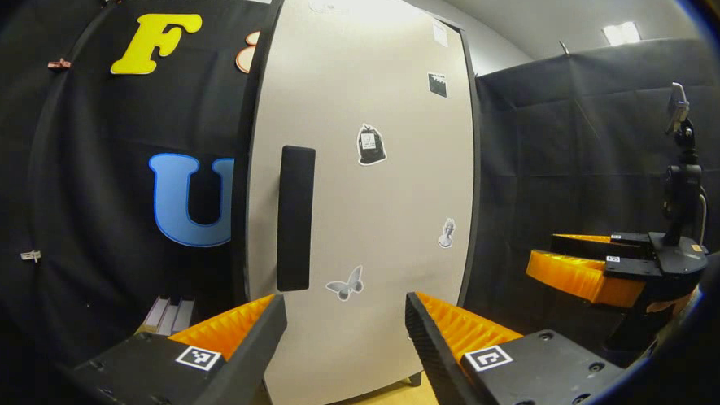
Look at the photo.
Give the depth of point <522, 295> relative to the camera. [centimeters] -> 96.3 cm.
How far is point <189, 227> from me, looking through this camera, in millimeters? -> 630 mm.
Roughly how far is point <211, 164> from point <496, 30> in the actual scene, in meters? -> 2.737 m.
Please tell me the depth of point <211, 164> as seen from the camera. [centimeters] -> 65.4 cm.
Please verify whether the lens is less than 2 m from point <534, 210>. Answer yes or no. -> Yes.
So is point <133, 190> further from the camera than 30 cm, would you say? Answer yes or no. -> Yes.
